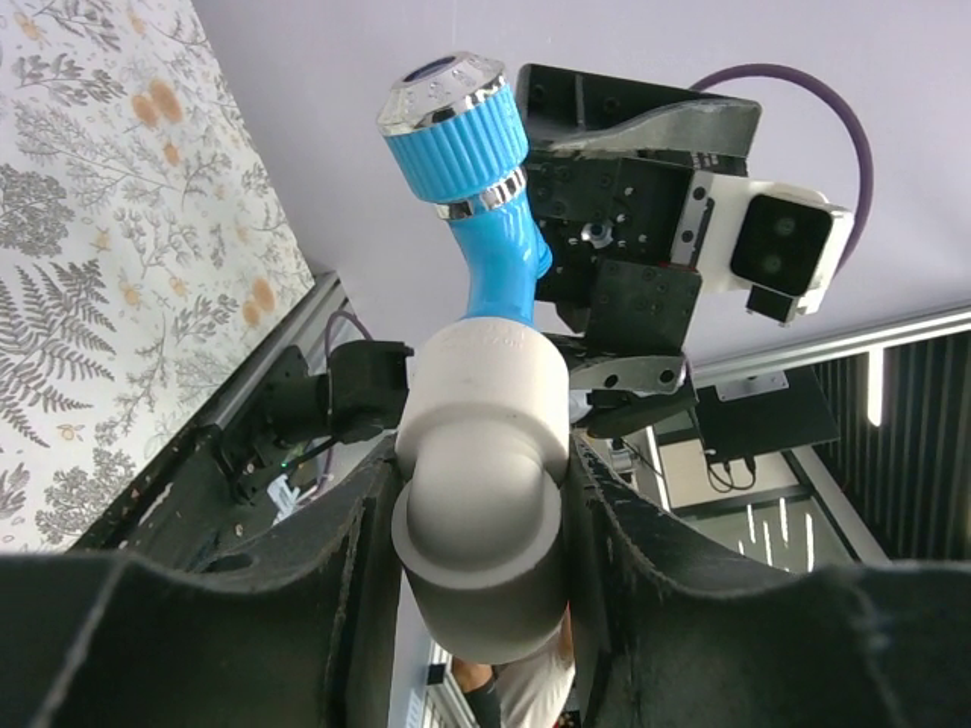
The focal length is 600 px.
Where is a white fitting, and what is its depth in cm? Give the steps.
Pixel: (483, 431)
Opposite edges: (476, 661), (483, 319)
Span in pixels = sqrt((483 - 476)^2 + (661 - 319)^2) = 342 px
Real span ≈ 7.2 cm
Distance = focal length * real span / span in pixels = 600 * 7.2 / 342 = 12.6 cm
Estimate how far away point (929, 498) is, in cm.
327.5
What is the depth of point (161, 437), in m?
0.45
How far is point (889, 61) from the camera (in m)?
0.68
